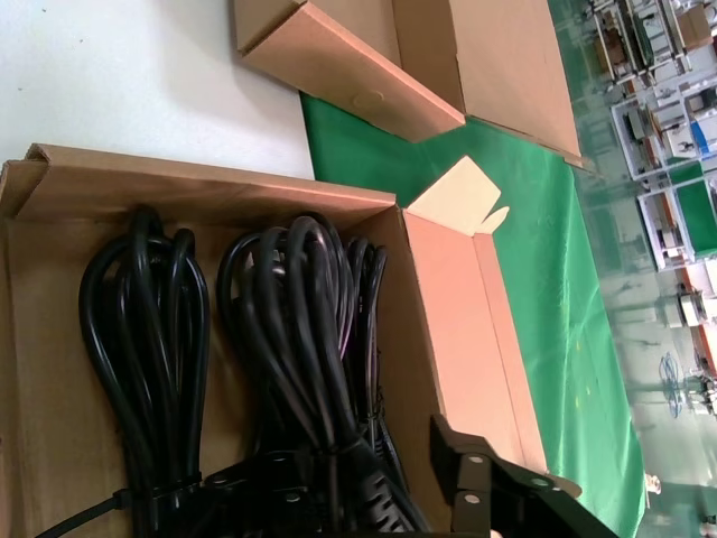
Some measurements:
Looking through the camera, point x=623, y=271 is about 349 cm away.
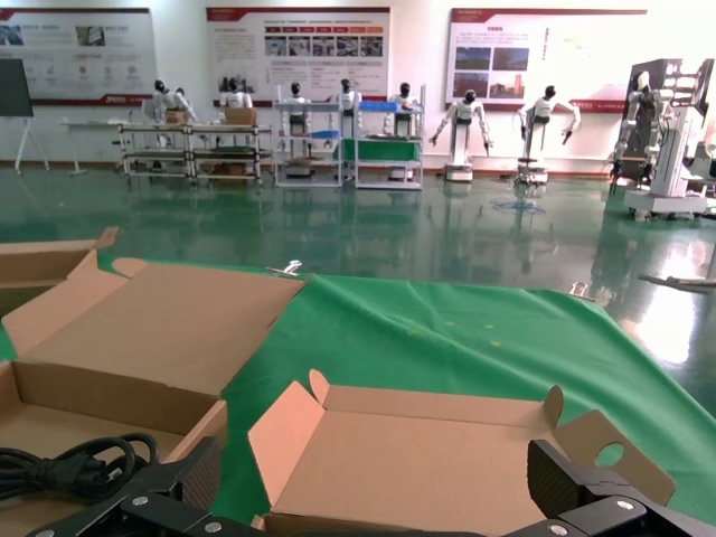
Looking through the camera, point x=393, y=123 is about 509 cm away.
